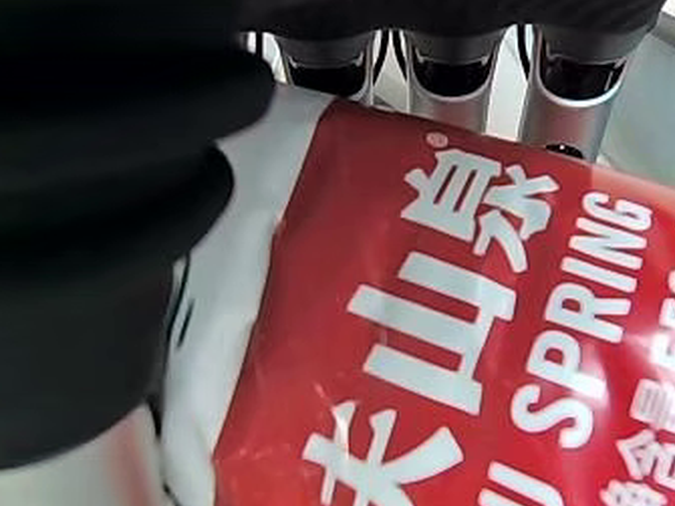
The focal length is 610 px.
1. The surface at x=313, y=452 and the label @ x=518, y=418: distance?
around 25 mm
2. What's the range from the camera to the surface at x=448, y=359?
around 74 mm
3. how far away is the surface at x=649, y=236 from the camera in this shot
around 75 mm
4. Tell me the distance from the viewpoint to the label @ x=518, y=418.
around 70 mm
